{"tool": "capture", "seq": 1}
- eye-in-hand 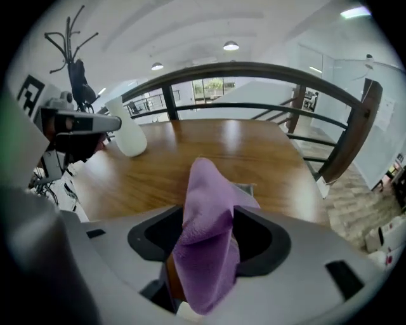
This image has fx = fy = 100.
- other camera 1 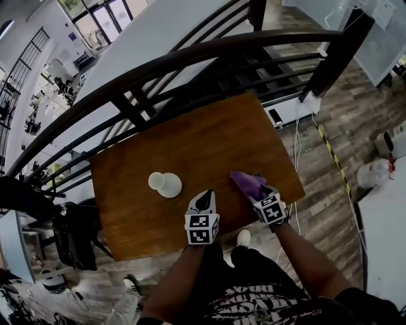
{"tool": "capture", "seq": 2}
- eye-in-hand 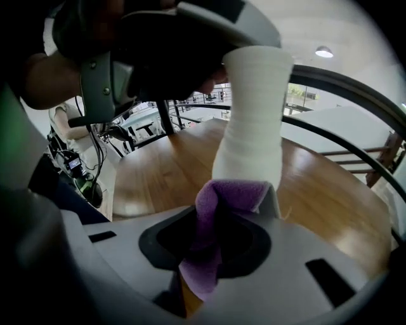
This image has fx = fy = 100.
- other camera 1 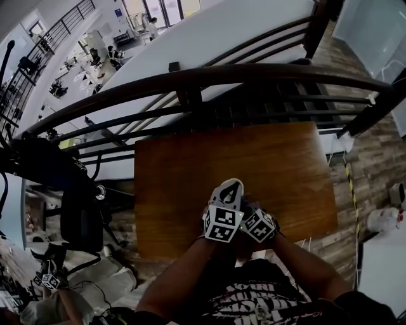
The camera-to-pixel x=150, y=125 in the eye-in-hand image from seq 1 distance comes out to 57.0 centimetres.
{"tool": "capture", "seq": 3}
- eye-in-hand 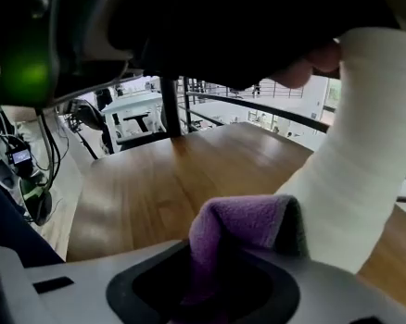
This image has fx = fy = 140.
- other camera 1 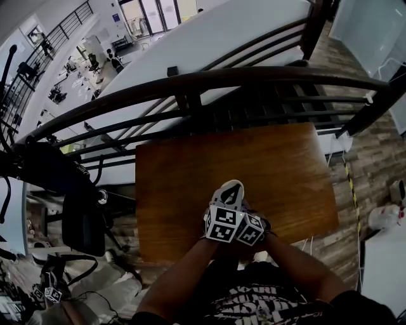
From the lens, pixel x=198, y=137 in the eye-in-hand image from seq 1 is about 34.0 centimetres away.
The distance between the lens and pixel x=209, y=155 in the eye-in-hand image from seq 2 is 30.5 centimetres.
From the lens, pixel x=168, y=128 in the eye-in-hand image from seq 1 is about 46.3 centimetres away.
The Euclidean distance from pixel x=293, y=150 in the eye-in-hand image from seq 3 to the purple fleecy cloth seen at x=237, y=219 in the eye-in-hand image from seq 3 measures 37.6 centimetres.
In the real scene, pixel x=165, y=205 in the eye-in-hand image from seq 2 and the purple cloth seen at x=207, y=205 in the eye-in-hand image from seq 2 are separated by 14.0 centimetres, point to point.
